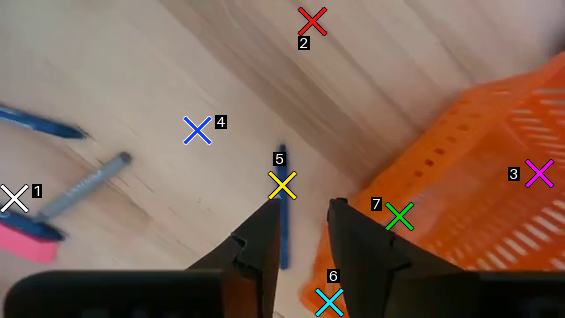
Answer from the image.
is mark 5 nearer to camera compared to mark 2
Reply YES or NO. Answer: NO
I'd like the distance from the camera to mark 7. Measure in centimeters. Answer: 18.3
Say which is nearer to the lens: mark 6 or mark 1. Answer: mark 6
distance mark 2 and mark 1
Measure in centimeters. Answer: 23.0
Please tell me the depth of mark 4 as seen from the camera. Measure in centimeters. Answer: 17.6
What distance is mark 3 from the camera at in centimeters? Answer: 16.9
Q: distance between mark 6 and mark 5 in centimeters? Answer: 7.2
